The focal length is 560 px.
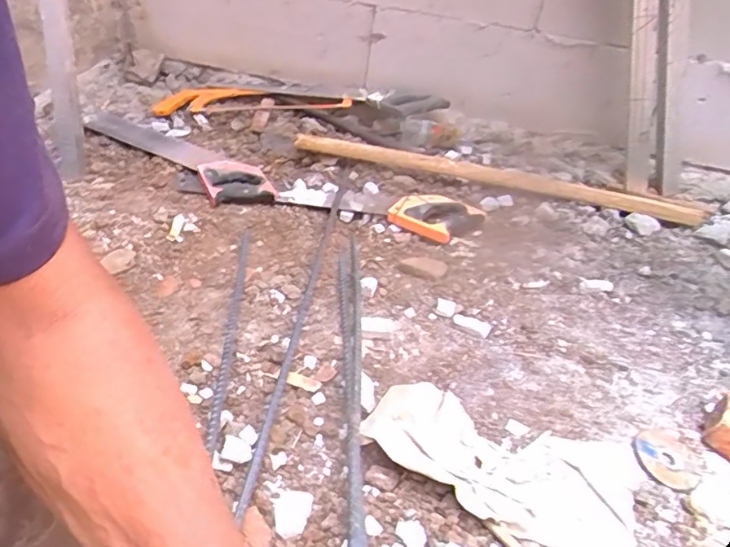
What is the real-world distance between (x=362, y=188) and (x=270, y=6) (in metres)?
0.50

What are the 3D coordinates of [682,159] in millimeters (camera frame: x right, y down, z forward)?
(625, -226, 1164)

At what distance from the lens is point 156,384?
27.3cm

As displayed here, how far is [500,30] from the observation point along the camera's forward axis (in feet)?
3.64

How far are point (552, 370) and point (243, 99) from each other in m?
0.91

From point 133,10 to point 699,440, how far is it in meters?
1.37

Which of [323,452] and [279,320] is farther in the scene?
[279,320]

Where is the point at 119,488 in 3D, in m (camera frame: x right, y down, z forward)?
(-0.116, 0.101, 0.254)

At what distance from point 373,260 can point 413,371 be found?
0.23 m

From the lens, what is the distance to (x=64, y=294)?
25.7 cm

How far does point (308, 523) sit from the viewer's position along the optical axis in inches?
22.15

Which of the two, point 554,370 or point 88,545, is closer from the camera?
point 88,545

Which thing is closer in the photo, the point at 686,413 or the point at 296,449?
the point at 296,449

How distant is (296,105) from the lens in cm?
125.0

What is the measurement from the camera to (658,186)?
1196mm

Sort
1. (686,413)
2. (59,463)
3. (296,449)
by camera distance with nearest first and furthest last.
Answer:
(59,463)
(296,449)
(686,413)

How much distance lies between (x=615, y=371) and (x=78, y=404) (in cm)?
67.6

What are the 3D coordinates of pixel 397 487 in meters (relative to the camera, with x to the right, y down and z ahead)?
(0.034, 0.229, 0.601)

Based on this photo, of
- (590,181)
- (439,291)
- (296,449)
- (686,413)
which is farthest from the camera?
(590,181)

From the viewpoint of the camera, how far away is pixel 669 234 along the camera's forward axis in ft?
3.43

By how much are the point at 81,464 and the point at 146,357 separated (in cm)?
5.7

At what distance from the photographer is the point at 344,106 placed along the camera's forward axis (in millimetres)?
1222

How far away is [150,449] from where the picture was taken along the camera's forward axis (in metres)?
0.26
